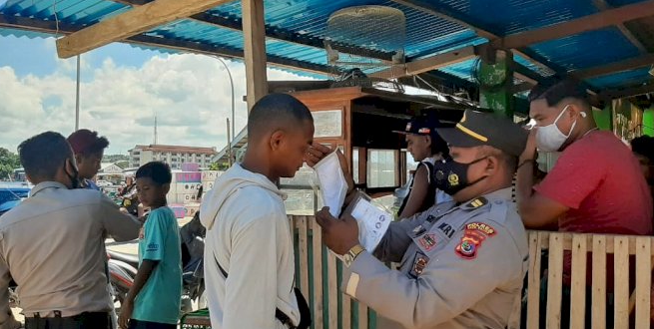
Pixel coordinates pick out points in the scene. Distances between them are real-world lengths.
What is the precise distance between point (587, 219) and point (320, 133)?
7.42 feet

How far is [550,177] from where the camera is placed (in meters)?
2.32

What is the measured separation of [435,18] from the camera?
5.15 meters

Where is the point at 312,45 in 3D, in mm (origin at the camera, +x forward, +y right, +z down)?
(5600, -155, -1224)

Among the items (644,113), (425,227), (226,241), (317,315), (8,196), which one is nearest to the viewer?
(226,241)

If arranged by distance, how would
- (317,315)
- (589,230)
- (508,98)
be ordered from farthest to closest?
1. (508,98)
2. (317,315)
3. (589,230)

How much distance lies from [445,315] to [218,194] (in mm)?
770

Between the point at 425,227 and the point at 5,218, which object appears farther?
the point at 5,218

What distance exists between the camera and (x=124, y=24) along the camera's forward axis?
3907 mm

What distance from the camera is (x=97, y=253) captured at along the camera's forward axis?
2859 millimetres

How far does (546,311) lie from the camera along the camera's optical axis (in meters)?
2.56

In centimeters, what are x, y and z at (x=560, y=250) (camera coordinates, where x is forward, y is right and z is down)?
(247, 103, 38)

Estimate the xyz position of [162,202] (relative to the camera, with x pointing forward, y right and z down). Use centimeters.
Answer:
(360, -109, 25)

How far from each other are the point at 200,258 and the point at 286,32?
2611mm

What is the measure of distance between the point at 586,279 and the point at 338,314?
1.34 metres

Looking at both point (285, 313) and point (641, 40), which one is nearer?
point (285, 313)

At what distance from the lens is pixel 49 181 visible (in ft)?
9.16

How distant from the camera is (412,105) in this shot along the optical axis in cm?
527

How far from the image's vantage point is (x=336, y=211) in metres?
2.11

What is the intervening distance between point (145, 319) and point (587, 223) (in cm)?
252

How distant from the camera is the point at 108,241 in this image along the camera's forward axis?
12346 mm

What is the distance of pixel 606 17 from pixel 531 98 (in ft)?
9.33

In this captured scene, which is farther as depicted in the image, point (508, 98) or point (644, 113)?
point (644, 113)
